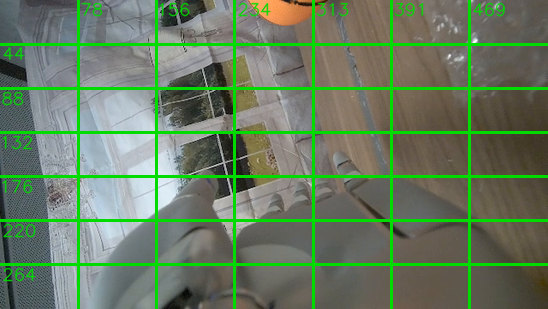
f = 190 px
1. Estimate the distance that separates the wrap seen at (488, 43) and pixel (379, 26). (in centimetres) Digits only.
9.7
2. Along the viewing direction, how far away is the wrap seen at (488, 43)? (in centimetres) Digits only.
9.4
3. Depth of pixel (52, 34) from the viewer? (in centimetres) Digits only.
60.4
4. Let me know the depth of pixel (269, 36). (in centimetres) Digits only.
55.6
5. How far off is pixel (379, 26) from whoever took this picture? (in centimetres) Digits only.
17.2
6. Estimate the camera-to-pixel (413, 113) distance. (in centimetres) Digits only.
15.7
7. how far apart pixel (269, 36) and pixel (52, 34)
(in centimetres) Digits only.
68.8
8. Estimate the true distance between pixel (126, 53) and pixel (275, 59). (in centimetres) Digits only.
45.6
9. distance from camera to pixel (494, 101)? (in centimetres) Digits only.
9.8
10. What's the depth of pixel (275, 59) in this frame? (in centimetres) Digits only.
54.0
